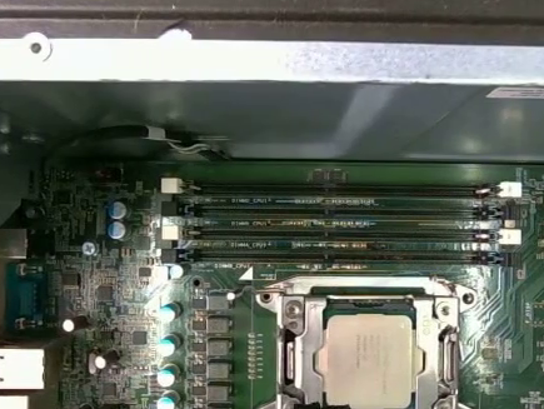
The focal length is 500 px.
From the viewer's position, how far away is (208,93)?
142 millimetres

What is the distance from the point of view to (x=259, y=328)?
227 millimetres

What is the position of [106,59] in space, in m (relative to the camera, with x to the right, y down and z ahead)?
(-0.027, -0.024, 0.083)

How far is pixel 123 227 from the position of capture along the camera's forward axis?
224mm

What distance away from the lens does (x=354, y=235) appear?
0.227 metres

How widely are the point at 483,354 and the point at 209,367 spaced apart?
127 millimetres

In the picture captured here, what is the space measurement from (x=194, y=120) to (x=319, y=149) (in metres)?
0.054

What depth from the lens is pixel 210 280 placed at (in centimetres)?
22.9

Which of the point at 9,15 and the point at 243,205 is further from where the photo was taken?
the point at 243,205

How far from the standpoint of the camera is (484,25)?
0.082m

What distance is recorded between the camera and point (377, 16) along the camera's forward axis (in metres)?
0.081

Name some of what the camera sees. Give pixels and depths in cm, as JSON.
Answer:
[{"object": "closed thin silver cpu cover", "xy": [442, 360], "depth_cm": 21.8}, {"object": "case wall", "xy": [268, 116], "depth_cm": 16.4}]

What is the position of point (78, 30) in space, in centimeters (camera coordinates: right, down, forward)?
(-3.2, -2.8, 8.3)

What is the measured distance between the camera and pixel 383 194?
0.745 ft

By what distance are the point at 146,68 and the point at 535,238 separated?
20.6cm

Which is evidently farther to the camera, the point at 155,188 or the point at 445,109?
the point at 155,188

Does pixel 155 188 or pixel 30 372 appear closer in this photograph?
pixel 30 372

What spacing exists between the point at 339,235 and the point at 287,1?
15.5 centimetres
